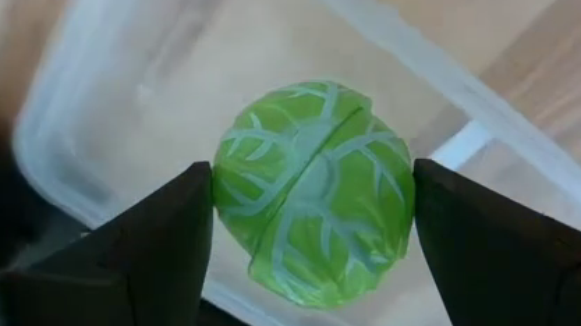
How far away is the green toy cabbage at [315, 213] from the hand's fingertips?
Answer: Close to 1.6cm.
